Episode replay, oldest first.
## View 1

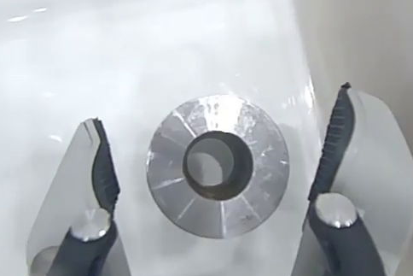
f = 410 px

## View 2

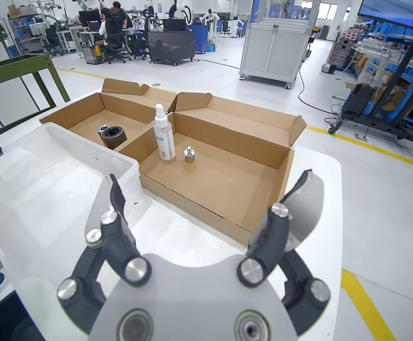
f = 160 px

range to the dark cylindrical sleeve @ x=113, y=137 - 35.4 cm.
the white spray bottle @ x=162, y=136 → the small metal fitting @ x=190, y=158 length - 7.7 cm.
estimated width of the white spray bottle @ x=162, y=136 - 3.8 cm.
